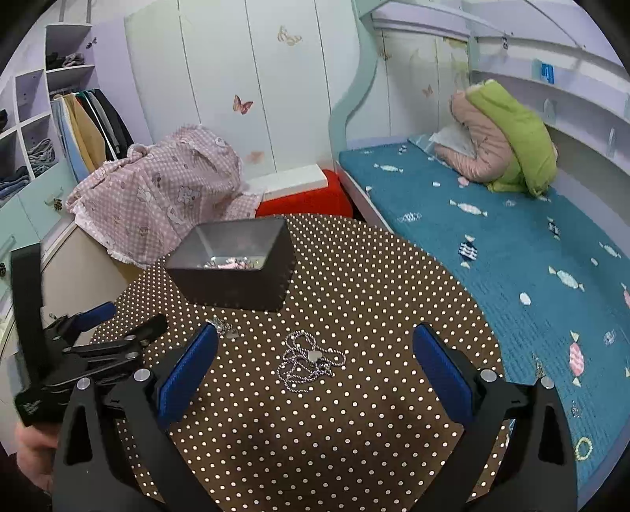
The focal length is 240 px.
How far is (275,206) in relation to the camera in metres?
1.276

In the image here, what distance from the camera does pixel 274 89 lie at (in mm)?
1171

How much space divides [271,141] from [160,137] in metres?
0.732

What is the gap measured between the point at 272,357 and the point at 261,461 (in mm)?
108

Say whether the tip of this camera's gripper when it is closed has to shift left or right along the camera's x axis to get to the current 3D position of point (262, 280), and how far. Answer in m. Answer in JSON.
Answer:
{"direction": "left", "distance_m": 0.053}

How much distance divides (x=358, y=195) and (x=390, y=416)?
3.622 ft

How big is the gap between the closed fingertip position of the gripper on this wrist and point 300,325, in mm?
131

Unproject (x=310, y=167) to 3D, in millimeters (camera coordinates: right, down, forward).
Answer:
(-28, -565, 1475)

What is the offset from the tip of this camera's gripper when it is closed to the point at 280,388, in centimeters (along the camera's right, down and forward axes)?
(-3.3, 8.6, 7.2)

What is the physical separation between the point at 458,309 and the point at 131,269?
4.083 ft

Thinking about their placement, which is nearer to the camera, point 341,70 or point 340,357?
point 340,357

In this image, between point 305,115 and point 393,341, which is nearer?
point 393,341

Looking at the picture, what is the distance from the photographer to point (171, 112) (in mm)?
1099

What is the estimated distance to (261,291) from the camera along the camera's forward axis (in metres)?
0.249

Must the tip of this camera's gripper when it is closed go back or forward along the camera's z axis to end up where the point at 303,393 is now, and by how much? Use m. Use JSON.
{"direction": "forward", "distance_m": 0.065}

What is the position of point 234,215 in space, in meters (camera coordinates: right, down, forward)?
(-0.429, -0.219, 1.241)

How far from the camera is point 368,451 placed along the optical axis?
0.471 ft

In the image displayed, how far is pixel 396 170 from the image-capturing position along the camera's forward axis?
1.165 meters

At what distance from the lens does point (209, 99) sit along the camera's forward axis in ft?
3.677

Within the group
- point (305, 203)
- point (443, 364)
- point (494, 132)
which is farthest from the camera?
point (305, 203)

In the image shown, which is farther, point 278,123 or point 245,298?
point 278,123

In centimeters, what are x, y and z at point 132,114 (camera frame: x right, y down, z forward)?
(-110.8, -86.4, 96.8)

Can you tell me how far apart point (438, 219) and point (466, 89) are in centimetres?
81.1

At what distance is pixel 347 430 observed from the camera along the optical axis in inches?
6.36

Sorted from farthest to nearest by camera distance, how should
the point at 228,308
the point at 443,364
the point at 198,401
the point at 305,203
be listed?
the point at 305,203 → the point at 228,308 → the point at 198,401 → the point at 443,364

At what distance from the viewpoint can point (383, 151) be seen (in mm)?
1384

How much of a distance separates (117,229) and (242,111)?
969 mm
